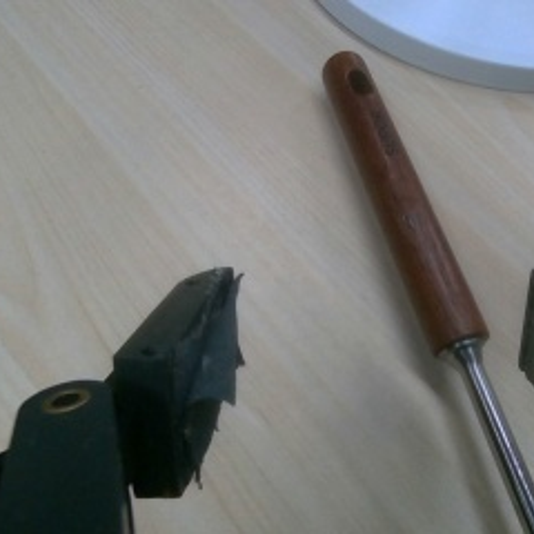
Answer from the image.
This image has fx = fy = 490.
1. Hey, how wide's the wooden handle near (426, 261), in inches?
0.6in
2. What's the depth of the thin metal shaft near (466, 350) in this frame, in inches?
5.1in
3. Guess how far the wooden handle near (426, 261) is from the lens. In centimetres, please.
14.1cm
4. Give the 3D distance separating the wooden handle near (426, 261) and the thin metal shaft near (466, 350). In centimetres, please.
2.8cm
